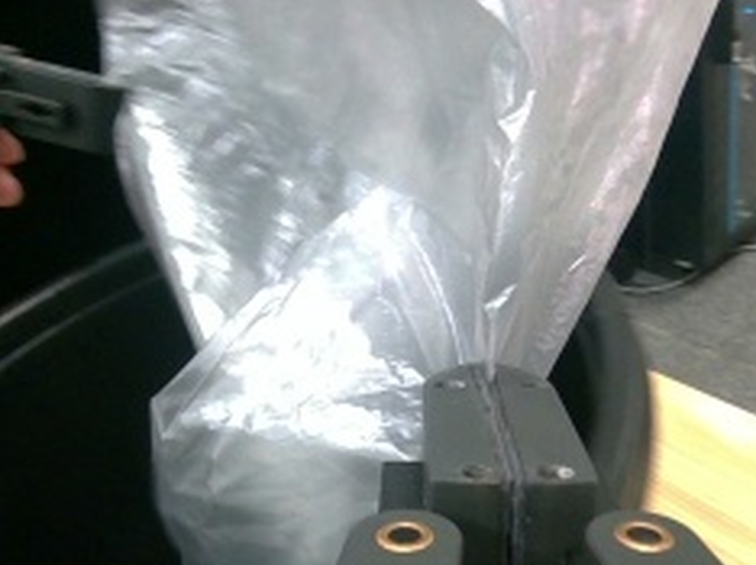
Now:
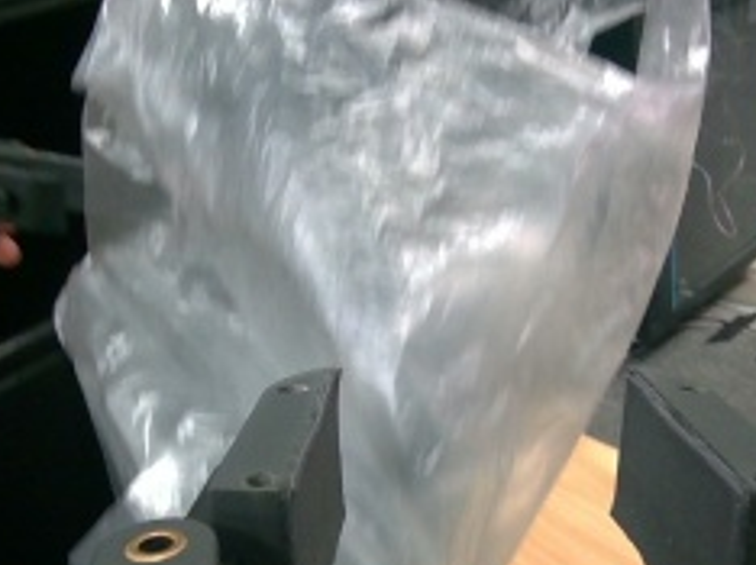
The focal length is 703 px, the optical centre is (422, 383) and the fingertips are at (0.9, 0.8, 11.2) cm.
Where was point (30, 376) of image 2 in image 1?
[75, 322]
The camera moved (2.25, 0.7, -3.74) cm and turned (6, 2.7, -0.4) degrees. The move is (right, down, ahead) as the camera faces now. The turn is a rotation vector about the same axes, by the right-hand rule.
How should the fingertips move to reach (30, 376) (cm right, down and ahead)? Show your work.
Match in image 1: (75, 322)
Lens distortion: small
Corrected for the turn = (75, 322) rotated by (-6, -2.7, 0.4) degrees = (34, 393)
Shift in y = 393 - 376 = 17 px
Pixels from centre = 393 - 383 = 10 px
Depth = (focal length * move down - pixels from centre * move ahead) / shift = (703 * 0.7 - 10 * (-3.74)) / 17 = (492.1 - (-37.4)) / 17 = 529.5 / 17 = 31.1 cm
Right of the camera ≈ -17.5 cm
Down from the camera ≈ -0.3 cm
Offset = (right, down, depth) - fingertips = (-17.5, -0.3, 31.1) - (0.9, 0.8, 11.2) = (-18.4, -1.1, 19.9) cm
Between the fingers? no
